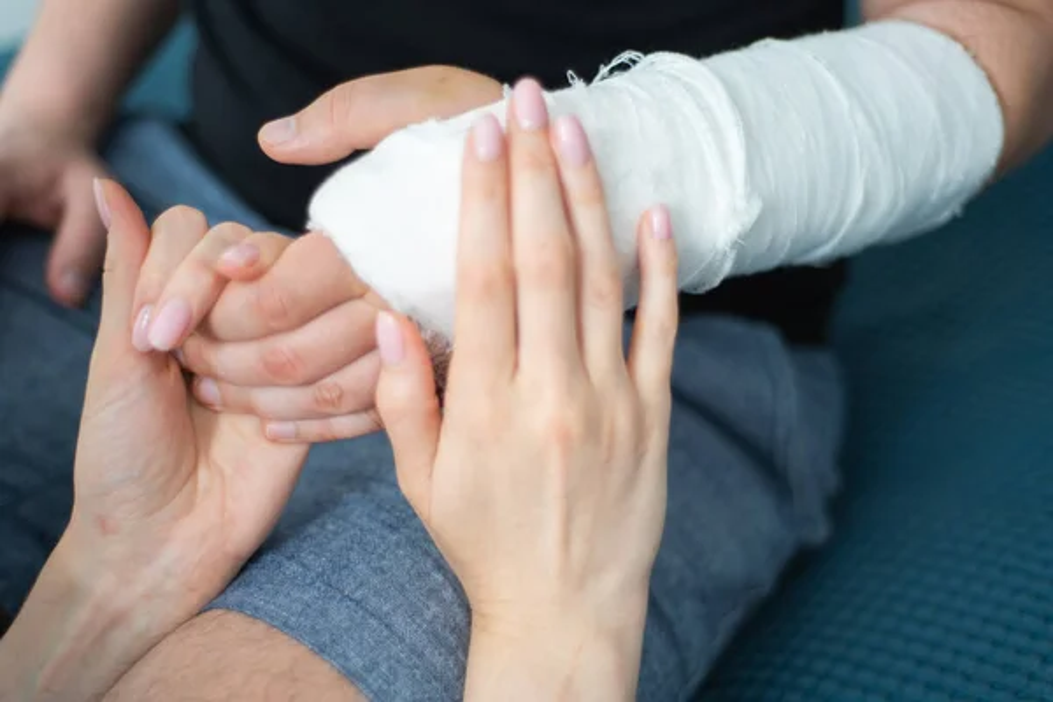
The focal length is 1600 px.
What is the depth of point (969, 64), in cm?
56.0
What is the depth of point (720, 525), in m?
0.589
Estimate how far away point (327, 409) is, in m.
0.514
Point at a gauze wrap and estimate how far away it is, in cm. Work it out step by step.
Location: (709, 158)
Endpoints: (315, 227), (999, 111)
Size in pixels = √((999 - 315)² + (227 - 111)²) = 694 px
Real size ≈ 22.0 cm
Distance = focal length × real size / size in pixels = 1600 × 22.0 / 694 = 50.7 cm
